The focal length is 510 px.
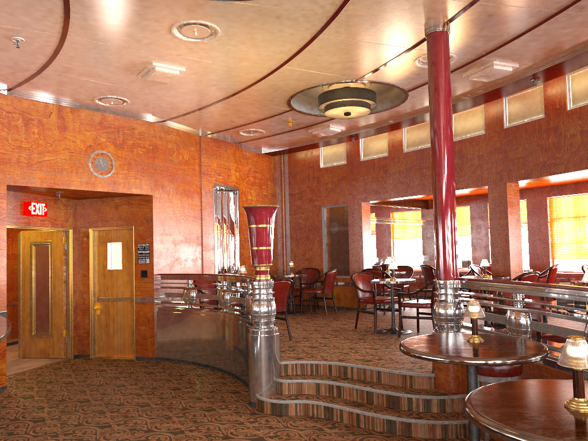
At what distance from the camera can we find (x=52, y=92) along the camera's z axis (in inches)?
250

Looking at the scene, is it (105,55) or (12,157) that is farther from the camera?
(12,157)

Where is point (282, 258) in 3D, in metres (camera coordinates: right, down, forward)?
(-0.24, 0.65, 10.84)

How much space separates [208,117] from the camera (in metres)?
7.69

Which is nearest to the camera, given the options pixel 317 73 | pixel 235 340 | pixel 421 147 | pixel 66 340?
pixel 317 73

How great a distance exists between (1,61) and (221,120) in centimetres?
324

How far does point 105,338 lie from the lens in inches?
309

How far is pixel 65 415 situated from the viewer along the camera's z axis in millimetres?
4999

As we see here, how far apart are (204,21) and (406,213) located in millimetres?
7461

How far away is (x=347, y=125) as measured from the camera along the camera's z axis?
8405mm

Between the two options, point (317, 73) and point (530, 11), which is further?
point (317, 73)

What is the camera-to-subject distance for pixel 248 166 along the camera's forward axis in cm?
989

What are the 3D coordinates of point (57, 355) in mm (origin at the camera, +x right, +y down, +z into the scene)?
(-3629, 1969, 7821)

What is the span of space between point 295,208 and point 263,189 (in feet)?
2.90

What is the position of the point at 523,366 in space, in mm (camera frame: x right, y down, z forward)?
(1679, 1011, 3718)

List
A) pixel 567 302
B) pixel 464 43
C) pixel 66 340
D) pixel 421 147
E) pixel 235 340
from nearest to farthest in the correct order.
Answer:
pixel 567 302, pixel 464 43, pixel 235 340, pixel 66 340, pixel 421 147

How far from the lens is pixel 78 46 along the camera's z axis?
499cm

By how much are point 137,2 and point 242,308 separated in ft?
12.1

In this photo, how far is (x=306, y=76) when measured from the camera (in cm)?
601

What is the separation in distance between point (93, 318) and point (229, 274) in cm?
249

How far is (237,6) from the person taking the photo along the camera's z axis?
4.25m

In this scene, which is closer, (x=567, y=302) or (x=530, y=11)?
(x=567, y=302)

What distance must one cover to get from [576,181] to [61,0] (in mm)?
8501
